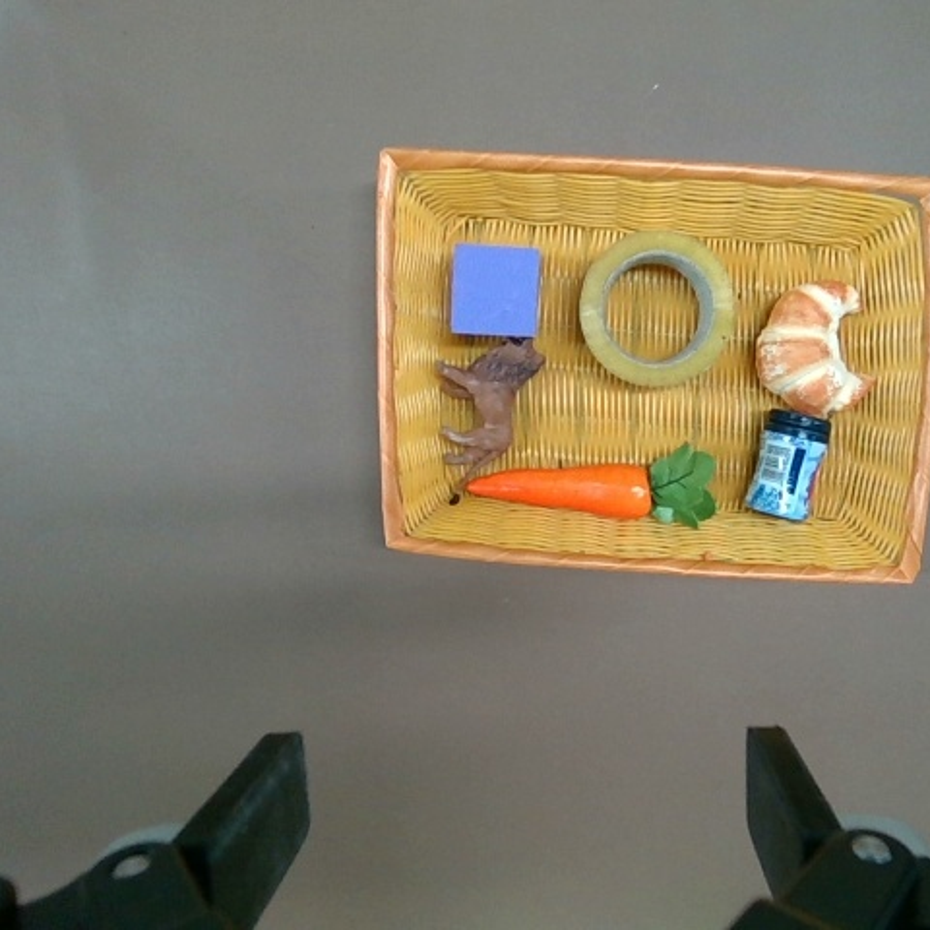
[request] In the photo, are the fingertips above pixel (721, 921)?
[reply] Yes.
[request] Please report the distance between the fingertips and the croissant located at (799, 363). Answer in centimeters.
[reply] Approximately 43.5 centimeters.
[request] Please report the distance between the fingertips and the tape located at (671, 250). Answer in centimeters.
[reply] Approximately 43.4 centimeters.
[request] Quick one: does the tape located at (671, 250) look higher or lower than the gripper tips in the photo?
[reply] Higher.
